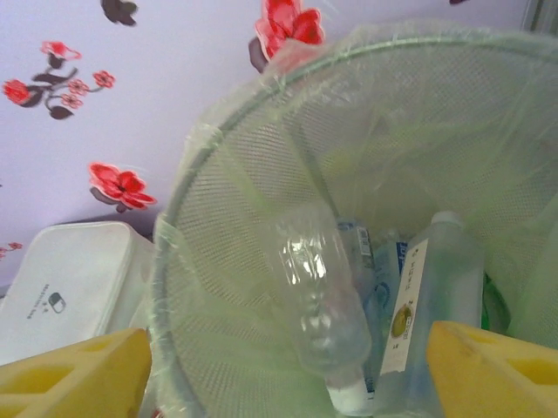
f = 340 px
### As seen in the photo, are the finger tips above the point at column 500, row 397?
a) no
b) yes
b)

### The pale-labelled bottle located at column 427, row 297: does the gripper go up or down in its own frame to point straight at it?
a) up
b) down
b)

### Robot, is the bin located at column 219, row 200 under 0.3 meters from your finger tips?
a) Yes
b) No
a)

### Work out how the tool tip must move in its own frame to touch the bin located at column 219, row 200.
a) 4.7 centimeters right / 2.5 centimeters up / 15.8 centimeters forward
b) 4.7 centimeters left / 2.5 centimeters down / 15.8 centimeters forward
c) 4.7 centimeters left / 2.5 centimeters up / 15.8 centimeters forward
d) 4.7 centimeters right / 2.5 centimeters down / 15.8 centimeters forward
b)

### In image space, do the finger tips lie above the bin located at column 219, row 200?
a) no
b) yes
a)

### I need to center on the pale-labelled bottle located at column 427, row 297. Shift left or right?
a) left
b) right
b)

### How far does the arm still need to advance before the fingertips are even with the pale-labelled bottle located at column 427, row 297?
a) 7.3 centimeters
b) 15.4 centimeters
b)

